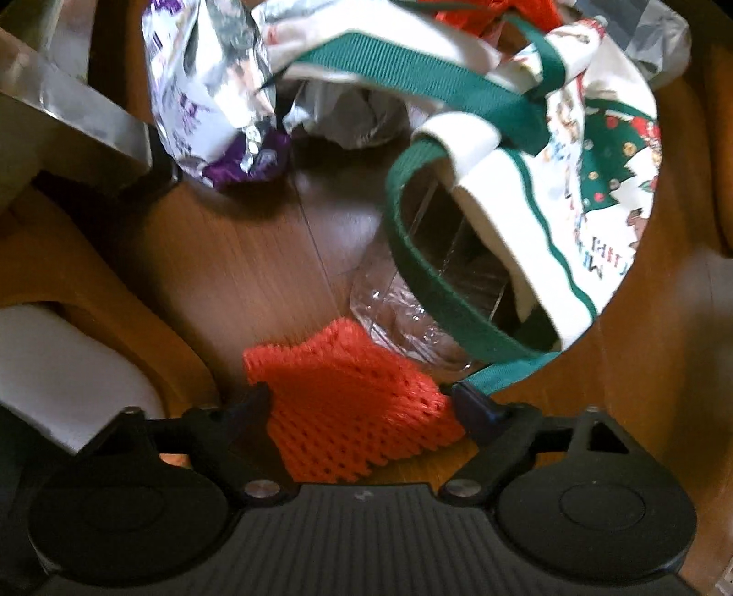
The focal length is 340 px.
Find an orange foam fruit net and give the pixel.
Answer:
(352, 403)

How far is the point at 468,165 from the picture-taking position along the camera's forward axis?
8.3cm

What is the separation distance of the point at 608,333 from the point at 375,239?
15.9 cm

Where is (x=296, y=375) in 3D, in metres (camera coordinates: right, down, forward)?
(-0.033, 0.035, 0.165)

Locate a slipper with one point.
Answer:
(68, 349)

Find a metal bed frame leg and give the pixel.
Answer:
[73,132]

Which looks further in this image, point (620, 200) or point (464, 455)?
point (464, 455)

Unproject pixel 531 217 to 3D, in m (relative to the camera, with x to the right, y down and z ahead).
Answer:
(0.054, -0.028, 0.098)

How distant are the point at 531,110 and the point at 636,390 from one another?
21.2 cm

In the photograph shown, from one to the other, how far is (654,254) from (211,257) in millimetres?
287

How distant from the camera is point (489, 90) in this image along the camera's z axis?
7.8 centimetres

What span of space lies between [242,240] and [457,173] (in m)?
0.127

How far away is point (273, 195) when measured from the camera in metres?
0.170

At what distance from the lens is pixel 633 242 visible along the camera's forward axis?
13.3 centimetres

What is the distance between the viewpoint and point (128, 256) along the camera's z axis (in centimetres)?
17.5

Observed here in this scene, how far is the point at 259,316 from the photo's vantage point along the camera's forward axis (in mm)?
175

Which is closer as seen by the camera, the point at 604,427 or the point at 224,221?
the point at 604,427

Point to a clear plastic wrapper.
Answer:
(403, 320)

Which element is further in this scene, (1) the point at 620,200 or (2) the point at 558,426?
(1) the point at 620,200

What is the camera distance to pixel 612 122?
0.118 m

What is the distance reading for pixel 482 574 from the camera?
1.42 inches
